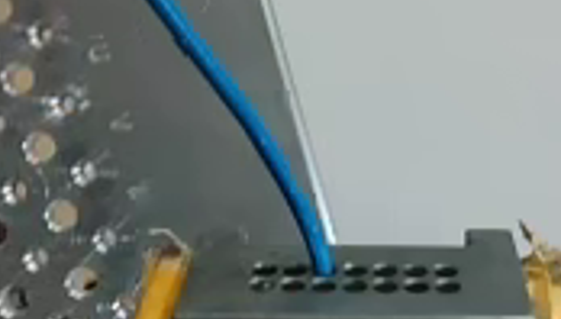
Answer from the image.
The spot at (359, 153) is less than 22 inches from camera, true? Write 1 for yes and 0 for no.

1

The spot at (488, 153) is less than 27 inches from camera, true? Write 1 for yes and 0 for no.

1

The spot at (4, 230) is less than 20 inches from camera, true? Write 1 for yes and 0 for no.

1

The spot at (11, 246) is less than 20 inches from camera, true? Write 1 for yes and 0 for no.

1

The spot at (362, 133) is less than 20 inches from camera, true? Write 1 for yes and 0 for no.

1

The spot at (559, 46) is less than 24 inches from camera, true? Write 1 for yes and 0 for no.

1

